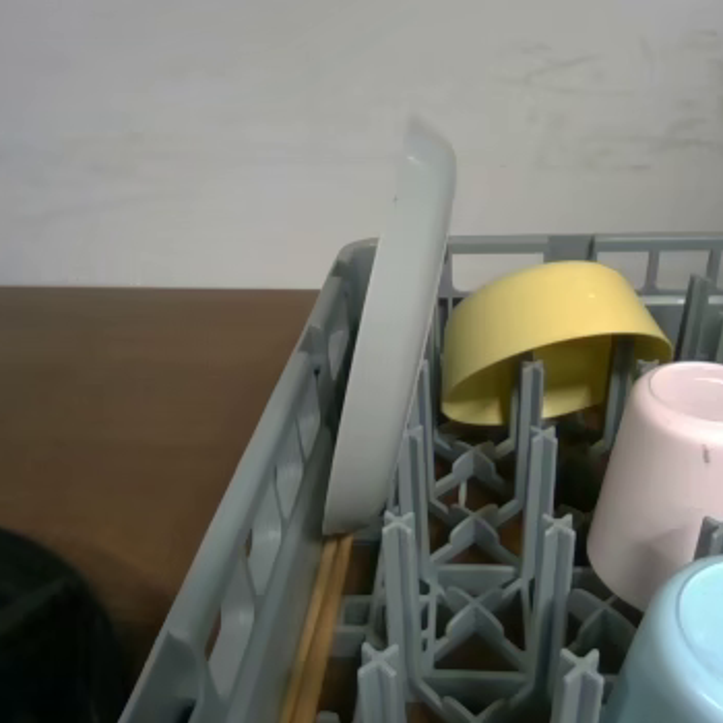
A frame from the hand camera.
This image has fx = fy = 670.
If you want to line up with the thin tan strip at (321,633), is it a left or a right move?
Left.
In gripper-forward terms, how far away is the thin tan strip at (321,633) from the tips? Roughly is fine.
0.14 meters.
